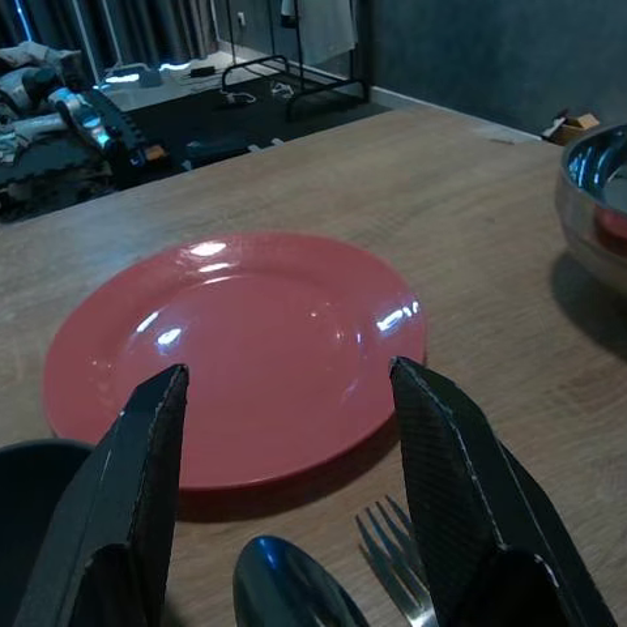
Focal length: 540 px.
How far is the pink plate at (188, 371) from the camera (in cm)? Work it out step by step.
Physical size ~ 19.6 cm
Edges: (44, 403), (422, 321)
Size in pixels = sqrt((422 - 44)**2 + (403 - 321)**2) = 387 px
Distance from the camera = focal length * physical size / size in pixels = 540 * 19.6 / 387 = 27.3 cm
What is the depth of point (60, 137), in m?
1.618
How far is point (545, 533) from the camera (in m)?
0.068
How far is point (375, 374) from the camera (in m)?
0.257
